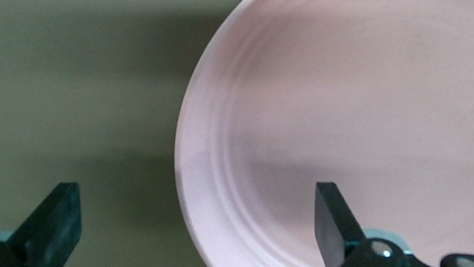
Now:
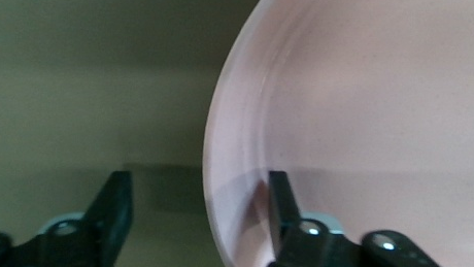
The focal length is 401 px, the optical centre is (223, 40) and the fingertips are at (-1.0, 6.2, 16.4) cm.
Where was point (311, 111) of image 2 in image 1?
[267, 115]
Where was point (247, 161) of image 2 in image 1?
[214, 156]
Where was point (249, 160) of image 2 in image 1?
[215, 155]
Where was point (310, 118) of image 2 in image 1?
[266, 120]
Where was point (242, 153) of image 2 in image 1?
[209, 149]
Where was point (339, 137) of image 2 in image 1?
[290, 137]
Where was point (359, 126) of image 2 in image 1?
[306, 128]
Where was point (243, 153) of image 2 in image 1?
[210, 149]
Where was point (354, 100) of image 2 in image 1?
[302, 107]
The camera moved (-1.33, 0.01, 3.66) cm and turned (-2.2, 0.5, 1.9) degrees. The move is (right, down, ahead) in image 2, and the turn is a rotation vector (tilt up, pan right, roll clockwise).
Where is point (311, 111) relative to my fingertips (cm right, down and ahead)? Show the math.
In image 1: (267, 115)
Lens distortion: small
With the camera's turn undone = (267, 115) rotated by (2.2, -0.5, -1.9) degrees = (265, 98)
Parallax in x = 265 - 311 = -46 px
Pixels from centre = 265 - 223 = 42 px
Depth = (focal length · move right - pixels from centre · move ahead) / parallax = (401 · (-1.33) - 42 · 3.66) / (-46) = (-533.33 - 153.72) / (-46) = -687.05 / (-46) = 14.9 cm
Right of the camera = (x - centre x) · depth / focal length = (311 - 223) · 14.9 / 401 = 3.3 cm
Down from the camera = (y - centre y) · depth / focal length = (111 - 40) · 14.9 / 401 = 2.6 cm
Offset = (right, down, depth) - fingertips = (3.3, 2.6, 14.9) - (-1.0, 6.2, 16.4) = (4.3, -3.6, -1.5) cm
If I closed now, would that point be between the fingertips? no
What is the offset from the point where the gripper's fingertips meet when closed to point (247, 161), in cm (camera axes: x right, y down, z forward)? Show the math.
In image 1: (214, 156)
Lens distortion: small
With the camera's turn undone = (214, 156) rotated by (2.2, -0.5, -1.9) degrees = (214, 140)
Parallax in x = 214 - 247 = -33 px
Pixels from centre = 214 - 223 = -9 px
Depth = (focal length · move right - pixels from centre · move ahead) / parallax = (401 · (-1.33) - (-9) · 3.66) / (-33) = (-533.33 - (-32.94)) / (-33) = -500.39 / (-33) = 15.2 cm
Right of the camera = (x - centre x) · depth / focal length = (247 - 223) · 15.2 / 401 = 0.9 cm
Down from the camera = (y - centre y) · depth / focal length = (161 - 40) · 15.2 / 401 = 4.6 cm
Offset = (right, down, depth) - fingertips = (0.9, 4.6, 15.2) - (-1.0, 6.2, 16.4) = (1.9, -1.6, -1.2) cm
If I closed now, would that point be between the fingertips? maybe
